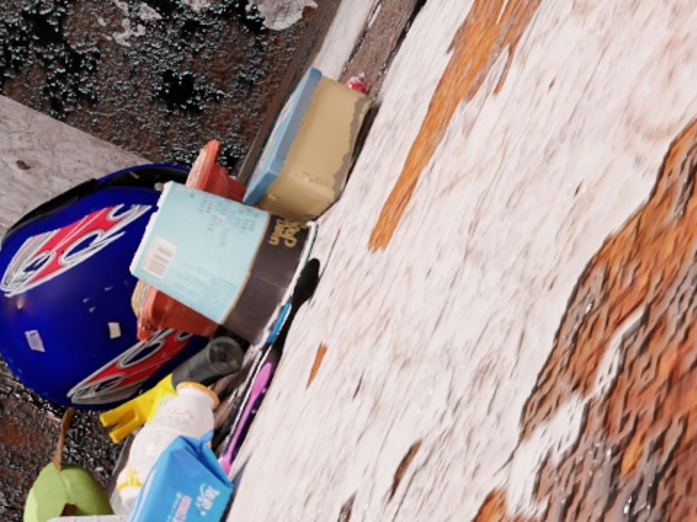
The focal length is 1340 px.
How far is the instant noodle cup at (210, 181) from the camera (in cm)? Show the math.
Edges: (211, 140), (171, 331)
Real size ≈ 17.2 cm
Apparent size = √((211 − 171)² + (331 − 140)²) = 195 px
Distance from the camera = focal length × real size ÷ apparent size = 1340 × 17.2 ÷ 195 = 118.2 cm
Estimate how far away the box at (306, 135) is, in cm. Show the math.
Edges: (346, 83), (281, 216)
Real size ≈ 11.4 cm
Apparent size = √((346 − 281)² + (216 − 83)²) = 148 px
Distance from the camera = focal length × real size ÷ apparent size = 1340 × 11.4 ÷ 148 = 103.2 cm
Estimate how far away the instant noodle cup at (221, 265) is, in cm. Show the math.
Edges: (144, 228), (294, 290)
Real size ≈ 12.6 cm
Apparent size = √((294 − 144)² + (290 − 228)²) = 162 px
Distance from the camera = focal length × real size ÷ apparent size = 1340 × 12.6 ÷ 162 = 104.2 cm
